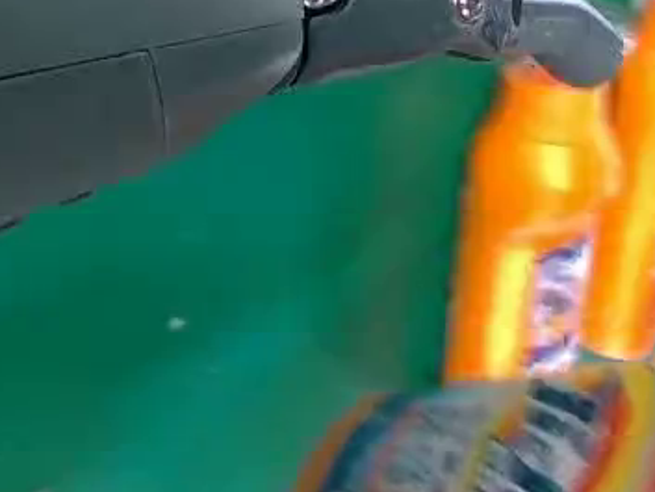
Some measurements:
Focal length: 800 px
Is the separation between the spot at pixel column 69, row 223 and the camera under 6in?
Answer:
No
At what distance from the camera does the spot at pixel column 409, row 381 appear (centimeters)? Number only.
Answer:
50.5
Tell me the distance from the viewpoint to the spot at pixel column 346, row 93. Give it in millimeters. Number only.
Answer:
359
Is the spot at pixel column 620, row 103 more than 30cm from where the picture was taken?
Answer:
Yes
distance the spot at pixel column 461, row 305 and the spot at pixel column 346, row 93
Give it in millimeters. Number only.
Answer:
175
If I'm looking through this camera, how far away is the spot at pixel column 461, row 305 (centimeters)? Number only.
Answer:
47.9
